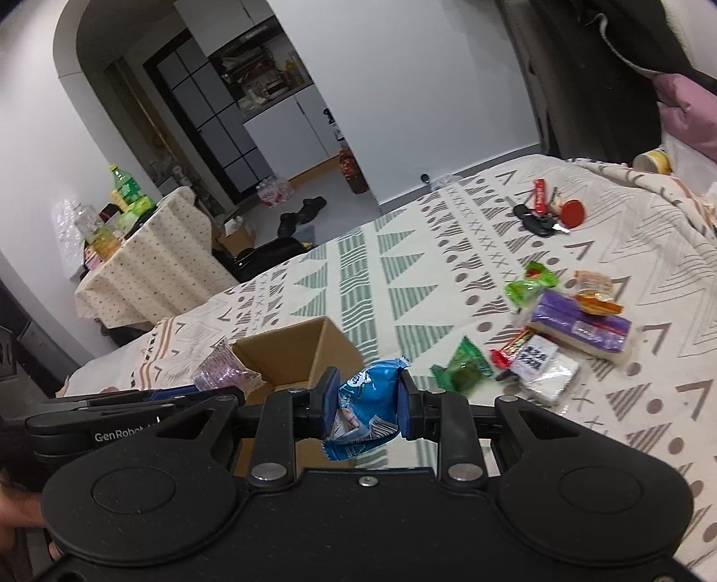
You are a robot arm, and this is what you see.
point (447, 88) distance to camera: 127.2 centimeters
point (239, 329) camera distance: 65.0 centimeters
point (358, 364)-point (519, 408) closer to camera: Point (519, 408)
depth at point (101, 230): 77.7 centimeters
